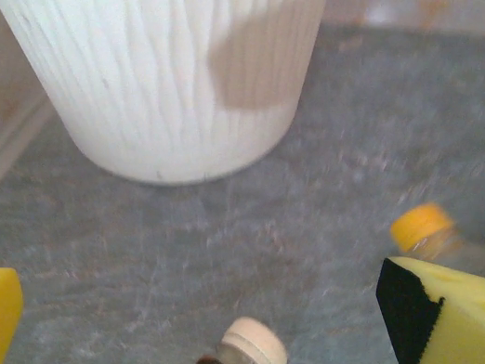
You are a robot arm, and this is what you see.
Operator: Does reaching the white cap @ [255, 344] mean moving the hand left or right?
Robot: right
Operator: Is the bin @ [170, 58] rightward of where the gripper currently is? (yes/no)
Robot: no
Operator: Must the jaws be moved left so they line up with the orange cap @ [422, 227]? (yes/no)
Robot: no
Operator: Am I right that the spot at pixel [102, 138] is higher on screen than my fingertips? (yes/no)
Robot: yes
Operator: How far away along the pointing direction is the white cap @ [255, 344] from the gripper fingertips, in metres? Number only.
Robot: 0.047
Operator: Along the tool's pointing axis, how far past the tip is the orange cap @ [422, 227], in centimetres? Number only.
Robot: 9.1
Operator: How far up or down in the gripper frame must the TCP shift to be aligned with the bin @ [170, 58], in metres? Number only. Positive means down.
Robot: -0.029
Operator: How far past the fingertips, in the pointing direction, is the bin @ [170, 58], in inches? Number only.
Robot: 4.8
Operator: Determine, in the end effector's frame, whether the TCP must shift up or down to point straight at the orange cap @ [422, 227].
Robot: down
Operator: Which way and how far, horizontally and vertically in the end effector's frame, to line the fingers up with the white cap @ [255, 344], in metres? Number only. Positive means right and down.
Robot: [0.028, 0.092]
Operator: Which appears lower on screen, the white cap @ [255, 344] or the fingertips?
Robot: the white cap @ [255, 344]
